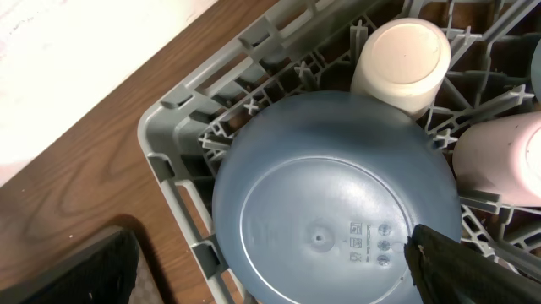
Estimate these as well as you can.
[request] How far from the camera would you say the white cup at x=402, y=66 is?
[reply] 18.3 cm
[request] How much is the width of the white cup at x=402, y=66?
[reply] 5.5 cm
